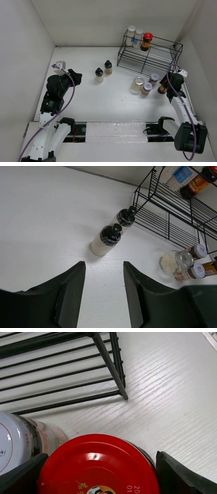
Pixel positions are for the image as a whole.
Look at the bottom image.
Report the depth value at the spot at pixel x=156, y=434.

approximately 245 millimeters

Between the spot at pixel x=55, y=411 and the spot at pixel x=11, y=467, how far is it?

approximately 113 millimeters

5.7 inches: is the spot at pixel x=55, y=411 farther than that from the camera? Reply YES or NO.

YES

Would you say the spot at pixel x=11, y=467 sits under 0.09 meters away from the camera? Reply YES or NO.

NO

